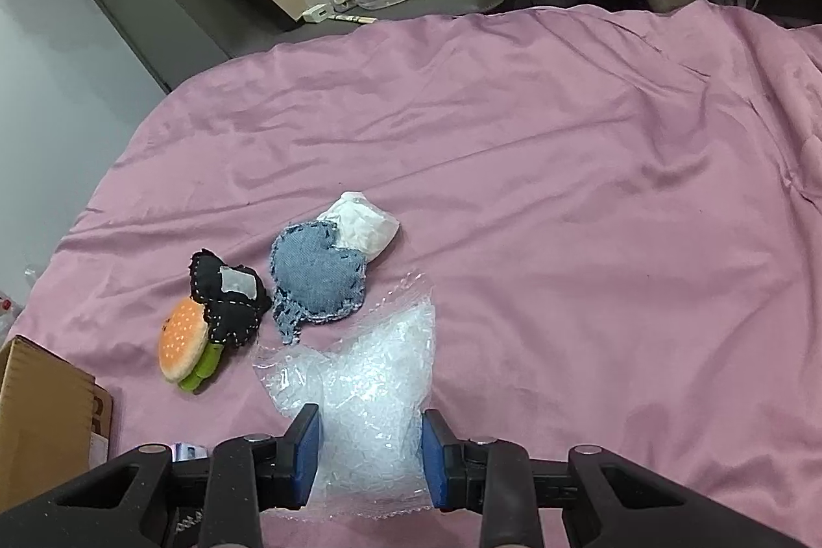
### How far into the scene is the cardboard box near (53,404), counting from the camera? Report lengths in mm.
~260 mm

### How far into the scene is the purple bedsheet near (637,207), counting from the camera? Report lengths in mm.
~230 mm

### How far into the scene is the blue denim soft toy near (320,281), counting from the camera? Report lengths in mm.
~256 mm

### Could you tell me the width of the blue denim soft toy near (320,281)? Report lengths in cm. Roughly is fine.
~5 cm

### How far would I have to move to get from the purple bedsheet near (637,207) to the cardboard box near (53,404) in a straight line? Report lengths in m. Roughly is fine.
~0.37 m

